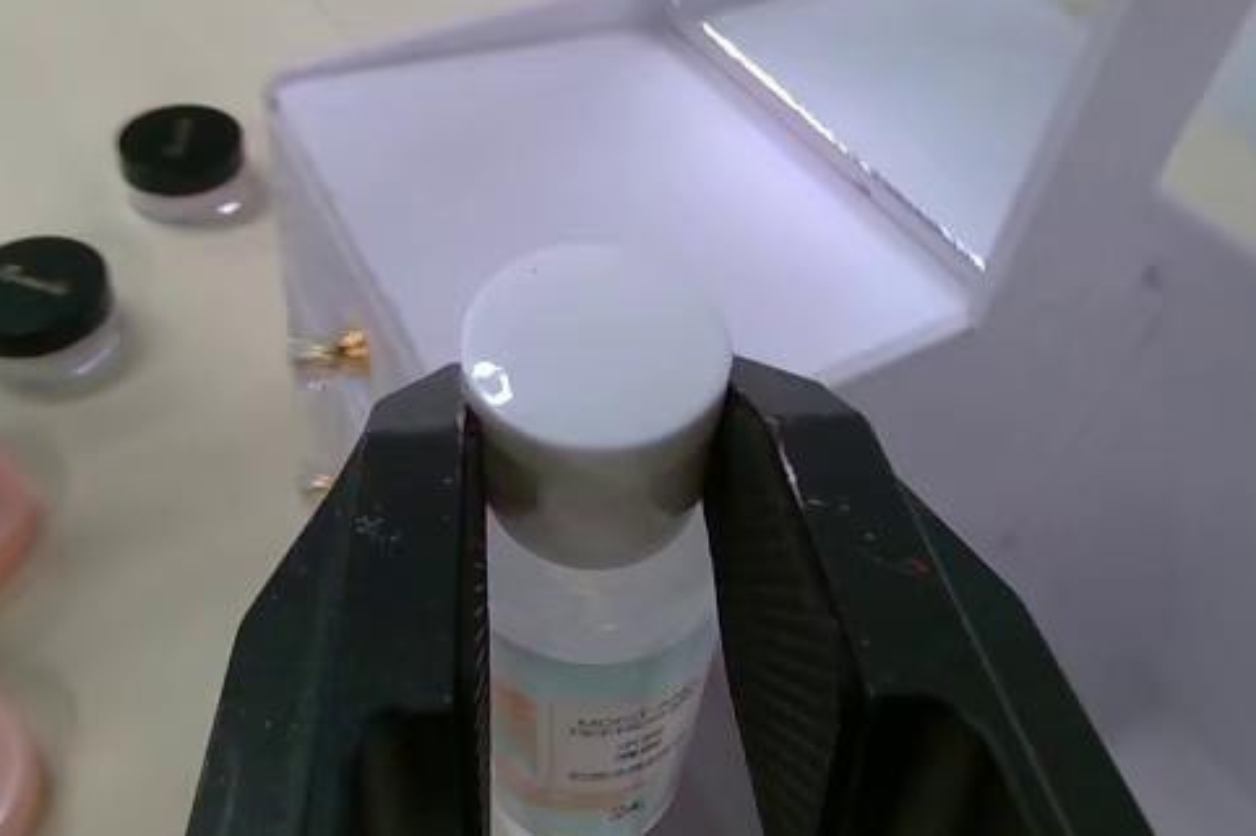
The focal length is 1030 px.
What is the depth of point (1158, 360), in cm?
25.3
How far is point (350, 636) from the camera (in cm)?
6.2
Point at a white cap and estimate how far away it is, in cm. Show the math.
Pixel: (595, 360)
Endpoints: (596, 246), (596, 566)
Size in pixels = 566 - 246 = 320 px
Real size ~ 3.0 cm
Depth = focal length * real size / size in pixels = 1030 * 3.0 / 320 = 9.7 cm
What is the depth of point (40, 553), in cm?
30.9
